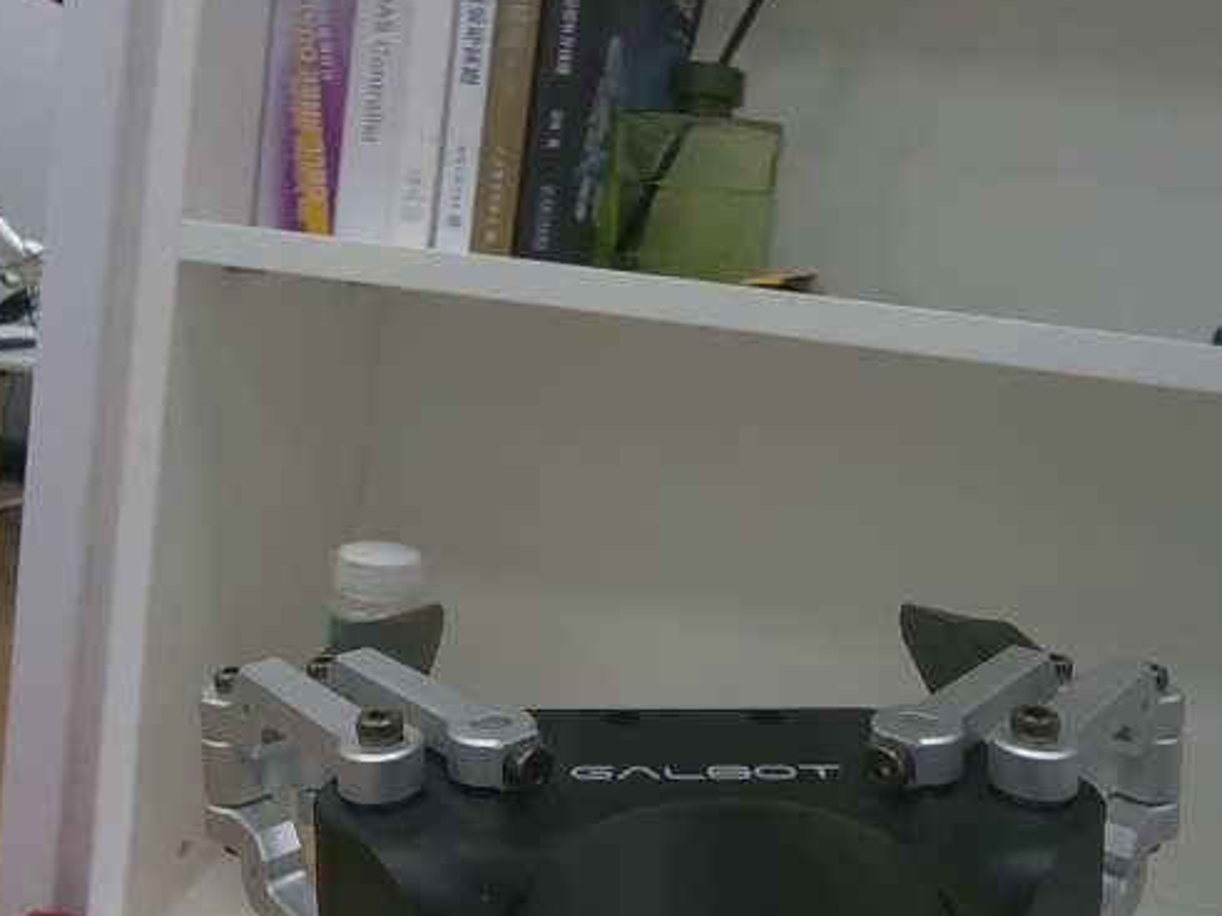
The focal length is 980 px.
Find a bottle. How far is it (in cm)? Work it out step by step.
Position in the image: (695, 172)
Endpoints: (613, 159), (774, 179)
Size in the image = sqrt((774 - 613)^2 + (179 - 159)^2) = 162 px
True size: about 8.4 cm
Depth = focal length * true size / size in the image = 980 * 8.4 / 162 = 50.8 cm
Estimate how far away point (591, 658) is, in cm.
65.8
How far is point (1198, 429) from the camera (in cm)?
59.8
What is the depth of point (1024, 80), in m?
0.59
